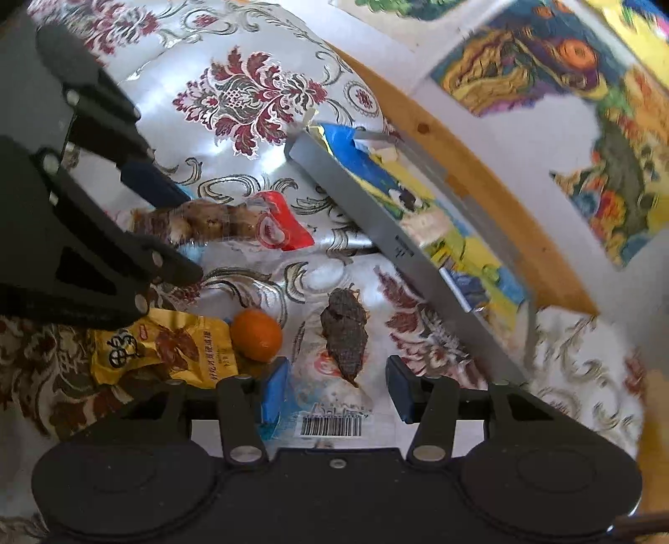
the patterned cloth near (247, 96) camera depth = 312 mm
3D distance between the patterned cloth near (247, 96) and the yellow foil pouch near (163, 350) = 304 mm
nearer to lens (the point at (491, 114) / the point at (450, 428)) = the point at (450, 428)
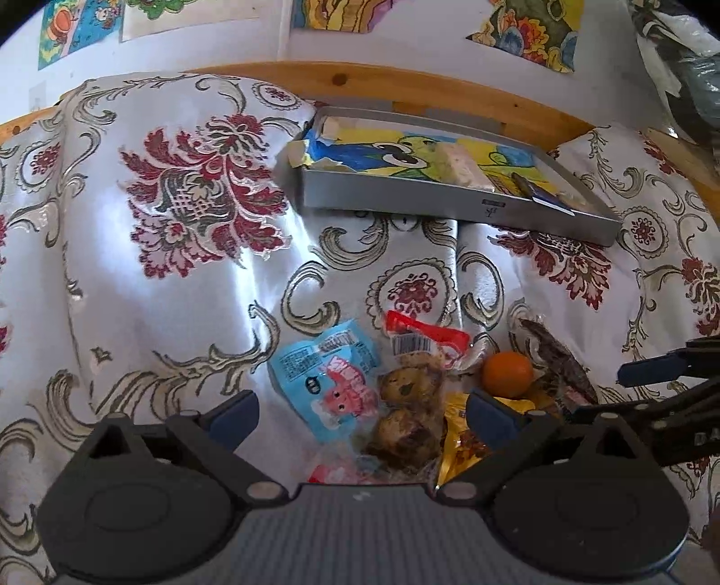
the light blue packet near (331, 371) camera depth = 198 mm
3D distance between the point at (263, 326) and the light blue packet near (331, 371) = 57 mm
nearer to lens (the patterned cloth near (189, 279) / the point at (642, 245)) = the patterned cloth near (189, 279)
